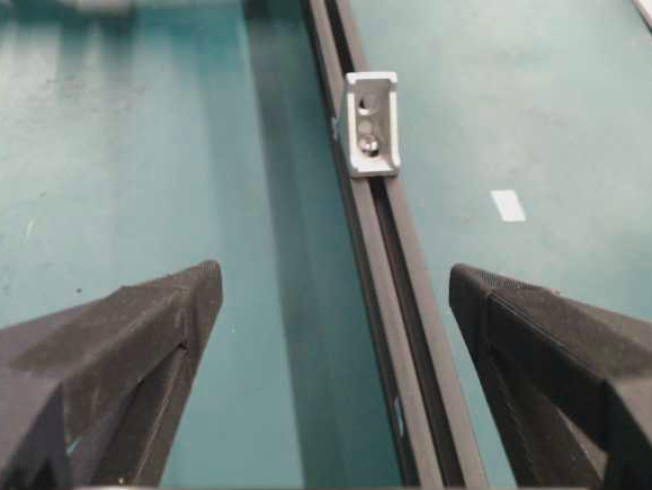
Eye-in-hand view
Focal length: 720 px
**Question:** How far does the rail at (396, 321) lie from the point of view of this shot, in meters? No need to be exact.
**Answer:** Estimated at 0.23 meters.

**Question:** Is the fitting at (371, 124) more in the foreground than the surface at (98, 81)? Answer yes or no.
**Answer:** Yes.

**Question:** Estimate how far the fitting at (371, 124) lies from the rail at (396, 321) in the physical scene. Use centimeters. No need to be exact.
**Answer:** It comes to 9 centimeters.

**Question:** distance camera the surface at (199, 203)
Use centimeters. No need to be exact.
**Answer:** Somewhere near 30 centimeters.

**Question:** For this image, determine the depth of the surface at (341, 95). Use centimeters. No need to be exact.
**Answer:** Around 29 centimeters.

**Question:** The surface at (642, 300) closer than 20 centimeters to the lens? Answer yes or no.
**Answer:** No.

